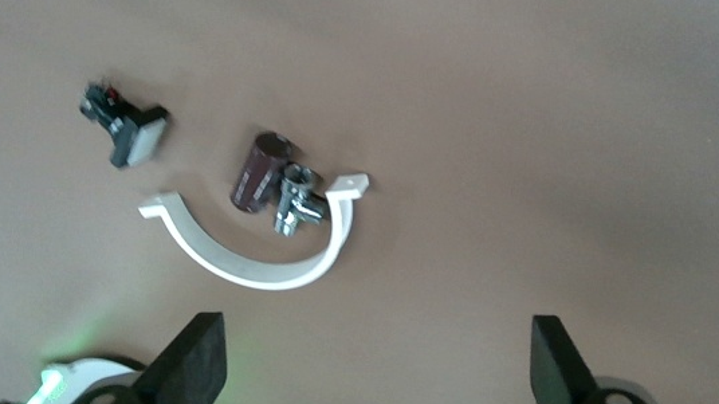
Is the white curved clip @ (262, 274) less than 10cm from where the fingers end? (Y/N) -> N.
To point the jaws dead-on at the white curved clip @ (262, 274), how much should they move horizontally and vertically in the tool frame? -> Left by 11.8cm, down by 7.3cm.
